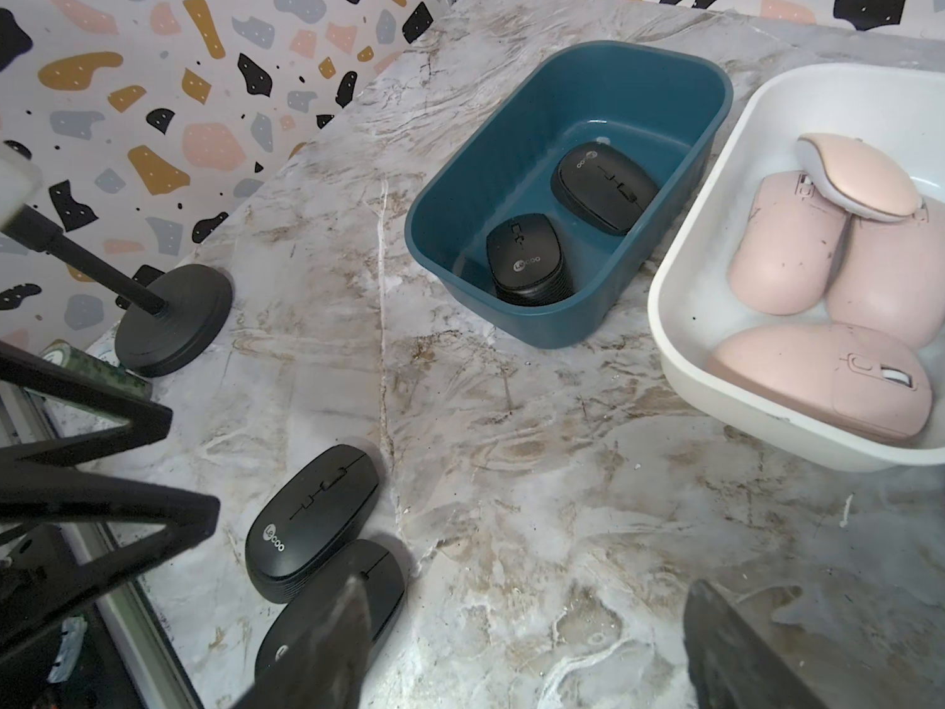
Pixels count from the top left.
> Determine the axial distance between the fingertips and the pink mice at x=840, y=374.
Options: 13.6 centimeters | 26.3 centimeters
13.6 centimeters
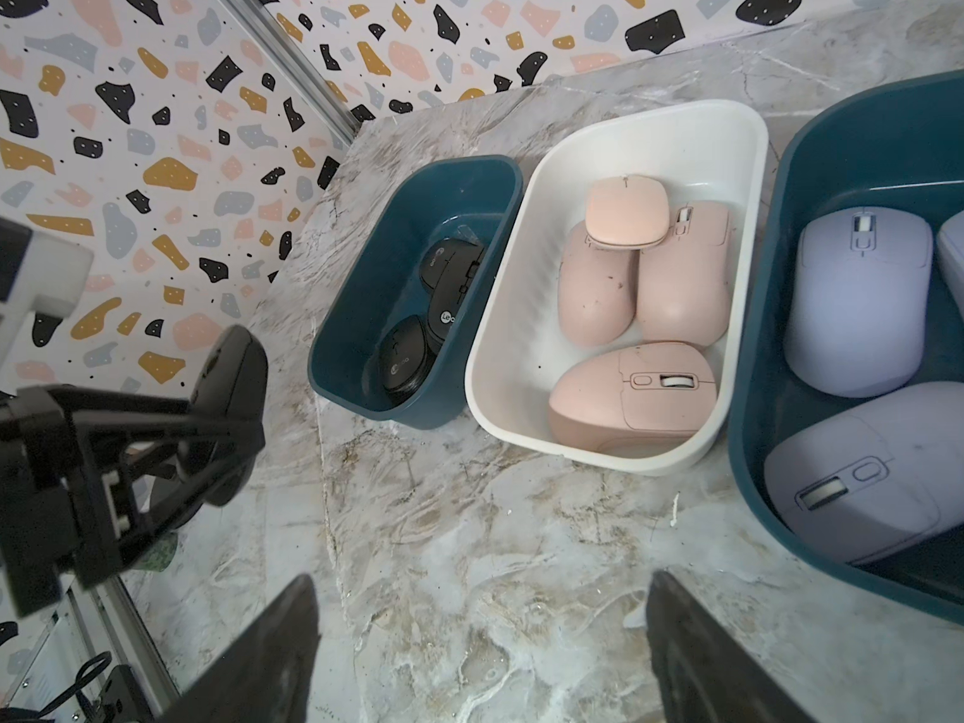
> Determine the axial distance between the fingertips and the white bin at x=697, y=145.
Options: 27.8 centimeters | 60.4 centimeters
27.8 centimeters
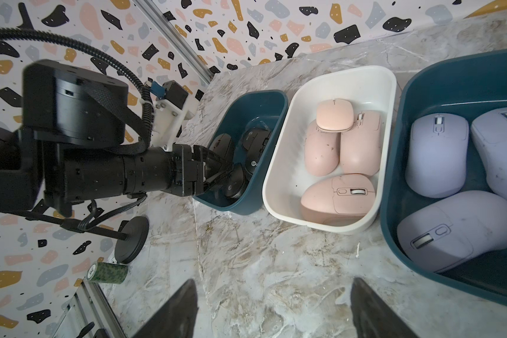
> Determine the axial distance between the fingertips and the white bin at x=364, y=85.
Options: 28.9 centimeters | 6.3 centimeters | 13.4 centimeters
28.9 centimeters
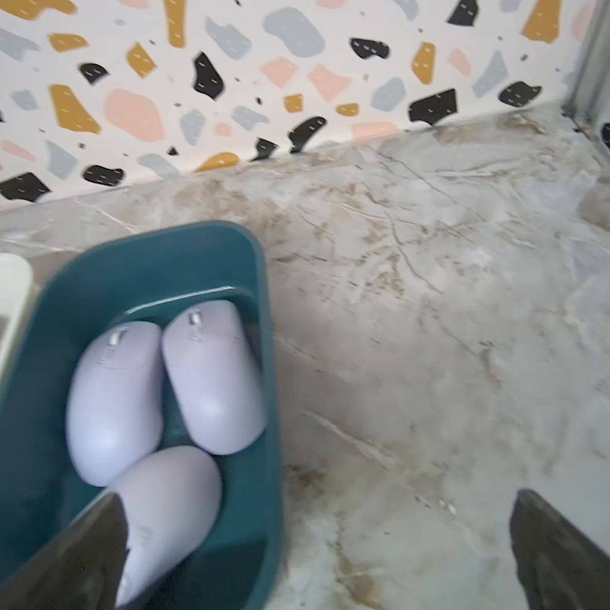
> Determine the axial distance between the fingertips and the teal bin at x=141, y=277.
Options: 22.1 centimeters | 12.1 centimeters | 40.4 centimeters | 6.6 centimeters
22.1 centimeters
